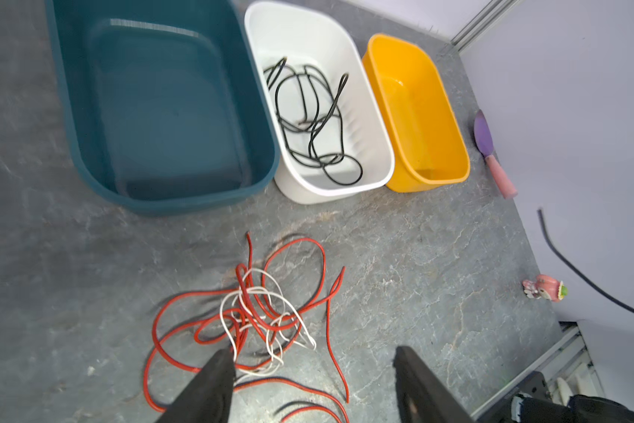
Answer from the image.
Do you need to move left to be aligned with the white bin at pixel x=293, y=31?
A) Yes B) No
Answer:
A
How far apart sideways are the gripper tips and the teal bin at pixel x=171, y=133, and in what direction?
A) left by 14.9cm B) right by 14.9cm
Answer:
A
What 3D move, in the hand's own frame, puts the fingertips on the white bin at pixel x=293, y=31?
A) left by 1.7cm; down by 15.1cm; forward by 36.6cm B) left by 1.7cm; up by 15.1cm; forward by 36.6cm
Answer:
B
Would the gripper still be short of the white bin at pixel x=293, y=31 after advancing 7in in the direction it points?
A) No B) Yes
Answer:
B
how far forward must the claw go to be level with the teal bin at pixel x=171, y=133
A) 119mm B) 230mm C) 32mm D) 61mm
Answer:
B
